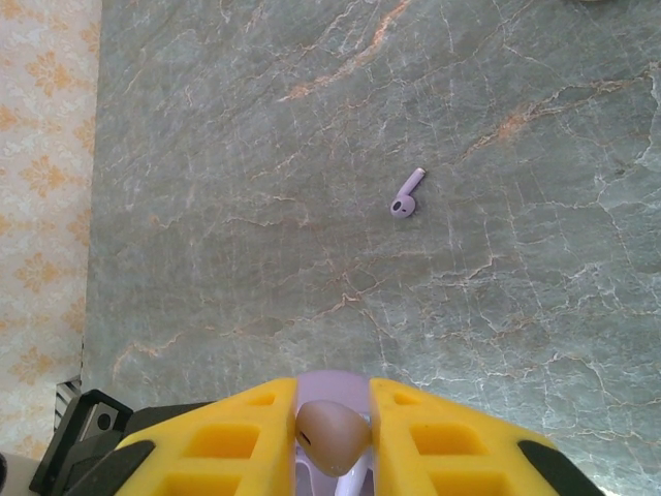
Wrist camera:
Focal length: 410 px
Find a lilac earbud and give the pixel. (331,438)
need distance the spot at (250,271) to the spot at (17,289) roughly 44.4 cm
